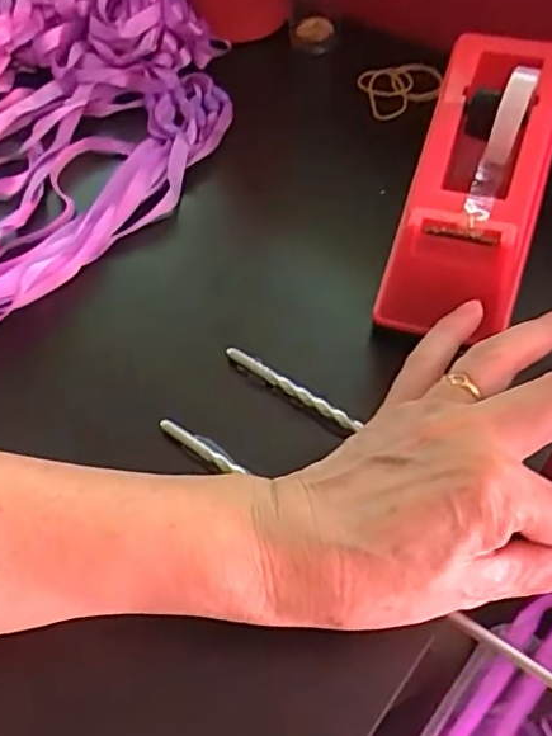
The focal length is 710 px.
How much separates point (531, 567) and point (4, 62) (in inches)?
17.51

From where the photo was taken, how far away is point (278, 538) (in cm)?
24.3

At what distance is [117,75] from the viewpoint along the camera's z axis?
0.469m

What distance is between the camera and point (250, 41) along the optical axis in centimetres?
52.3

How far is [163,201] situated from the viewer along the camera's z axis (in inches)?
16.05

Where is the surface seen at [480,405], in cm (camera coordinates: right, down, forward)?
(7.4, 1.4, 26.2)

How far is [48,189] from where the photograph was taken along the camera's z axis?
1.416 ft

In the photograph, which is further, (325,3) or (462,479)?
(325,3)

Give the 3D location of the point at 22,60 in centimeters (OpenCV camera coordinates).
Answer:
(-17.3, -20.9, 49.2)

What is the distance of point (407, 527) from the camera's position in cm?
23.4

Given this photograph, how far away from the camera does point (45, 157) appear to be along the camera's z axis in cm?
44.0

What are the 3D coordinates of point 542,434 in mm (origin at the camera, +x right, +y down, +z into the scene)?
(95, 24, 260)

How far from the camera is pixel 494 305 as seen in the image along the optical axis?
1.039 feet

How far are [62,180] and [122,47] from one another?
103mm

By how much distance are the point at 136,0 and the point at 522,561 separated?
16.49 inches

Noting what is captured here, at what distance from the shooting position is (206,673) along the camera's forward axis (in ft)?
0.944

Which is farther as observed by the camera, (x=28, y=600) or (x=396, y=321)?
(x=396, y=321)

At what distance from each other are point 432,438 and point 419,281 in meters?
0.094

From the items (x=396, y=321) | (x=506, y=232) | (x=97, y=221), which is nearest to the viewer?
(x=506, y=232)

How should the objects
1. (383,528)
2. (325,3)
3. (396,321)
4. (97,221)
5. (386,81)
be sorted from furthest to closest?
1. (325,3)
2. (386,81)
3. (97,221)
4. (396,321)
5. (383,528)

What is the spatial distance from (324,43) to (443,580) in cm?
40.1

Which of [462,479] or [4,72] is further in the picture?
[4,72]

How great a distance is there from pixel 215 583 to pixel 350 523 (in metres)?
0.050
